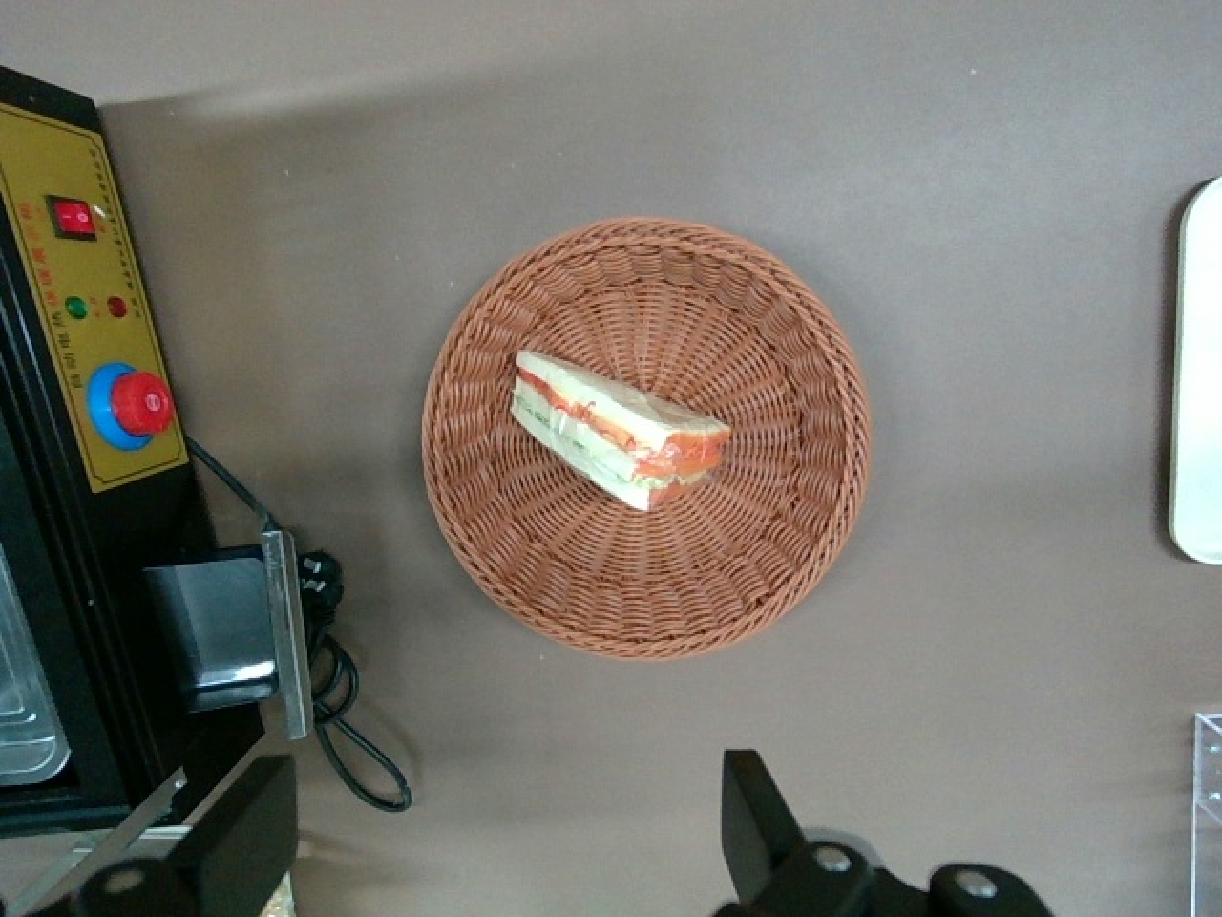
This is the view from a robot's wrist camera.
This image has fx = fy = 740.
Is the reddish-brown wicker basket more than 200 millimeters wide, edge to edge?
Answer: Yes.
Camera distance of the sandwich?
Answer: Approx. 424 millimeters.
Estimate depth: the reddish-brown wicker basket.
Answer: Approx. 518 millimeters.
